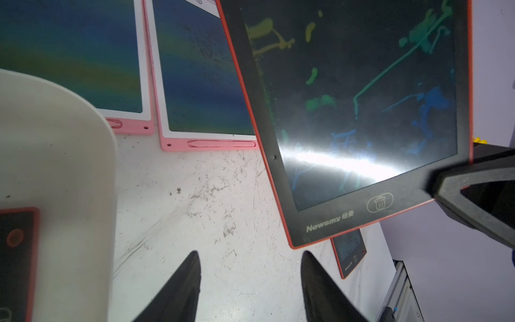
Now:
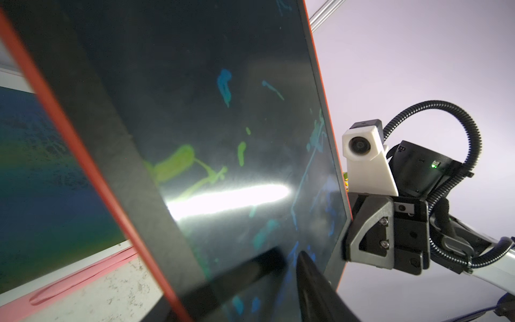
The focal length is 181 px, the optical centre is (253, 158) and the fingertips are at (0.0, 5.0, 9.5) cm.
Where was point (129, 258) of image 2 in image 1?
[237, 147]
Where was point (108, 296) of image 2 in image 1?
[223, 165]
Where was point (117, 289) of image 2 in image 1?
[228, 163]
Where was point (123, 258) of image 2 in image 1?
[234, 145]
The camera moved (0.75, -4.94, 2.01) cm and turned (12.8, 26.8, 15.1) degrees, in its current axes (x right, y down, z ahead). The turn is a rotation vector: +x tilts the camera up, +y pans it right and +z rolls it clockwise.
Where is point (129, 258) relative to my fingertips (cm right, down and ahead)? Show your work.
Same point in image 1: (237, 147)
Lens distortion: small, but non-square pixels can throw off triangulation
Depth ≈ 23.3 cm
Right of the camera ≈ -16.1 cm
Down from the camera ≈ 12.1 cm
From the fingertips = (right, down, depth) − fingertips = (-16.1, 12.1, 23.3) − (0.0, 5.0, 9.5) = (-16.1, 7.1, 13.8) cm
Between the fingers? no
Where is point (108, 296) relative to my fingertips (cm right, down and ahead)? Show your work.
Same point in image 1: (223, 165)
Lens distortion: small, but non-square pixels can throw off triangulation
Depth ≈ 20.0 cm
Right of the camera ≈ -16.1 cm
Down from the camera ≈ 14.4 cm
From the fingertips = (right, down, depth) − fingertips = (-16.1, 14.4, 20.0) − (0.0, 5.0, 9.5) = (-16.1, 9.4, 10.5) cm
Between the fingers? no
